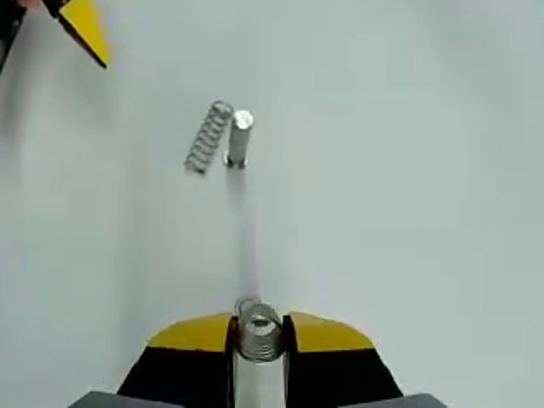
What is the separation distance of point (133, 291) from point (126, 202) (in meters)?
0.058

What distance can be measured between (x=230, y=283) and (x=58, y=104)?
7.27 inches

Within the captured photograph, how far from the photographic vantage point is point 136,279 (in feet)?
0.668

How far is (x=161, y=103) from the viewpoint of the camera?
23.8cm

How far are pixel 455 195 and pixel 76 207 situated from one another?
0.283m

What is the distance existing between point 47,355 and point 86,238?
0.284 ft

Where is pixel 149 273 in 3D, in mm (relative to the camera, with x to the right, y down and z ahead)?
(-75, 45, 206)

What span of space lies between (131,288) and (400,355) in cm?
18.4

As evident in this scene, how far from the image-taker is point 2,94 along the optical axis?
0.218 metres

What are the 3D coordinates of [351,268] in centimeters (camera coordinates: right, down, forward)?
(5.3, 4.4, 22.8)

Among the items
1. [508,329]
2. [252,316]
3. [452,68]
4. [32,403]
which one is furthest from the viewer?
[452,68]

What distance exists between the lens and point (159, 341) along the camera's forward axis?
0.090 metres

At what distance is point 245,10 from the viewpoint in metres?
0.275

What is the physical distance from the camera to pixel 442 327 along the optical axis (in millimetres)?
226

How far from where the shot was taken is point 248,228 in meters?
0.225

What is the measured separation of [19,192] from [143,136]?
0.103 m

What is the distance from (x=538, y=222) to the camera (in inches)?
10.54

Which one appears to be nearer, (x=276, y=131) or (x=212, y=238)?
(x=212, y=238)

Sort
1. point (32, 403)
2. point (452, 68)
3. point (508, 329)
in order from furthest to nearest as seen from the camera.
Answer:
point (452, 68) > point (508, 329) > point (32, 403)

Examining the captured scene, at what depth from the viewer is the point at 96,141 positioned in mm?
223

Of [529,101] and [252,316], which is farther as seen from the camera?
[529,101]

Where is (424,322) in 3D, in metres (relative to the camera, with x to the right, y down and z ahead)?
(0.109, 0.087, 0.225)

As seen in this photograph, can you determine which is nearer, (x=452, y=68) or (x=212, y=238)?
(x=212, y=238)
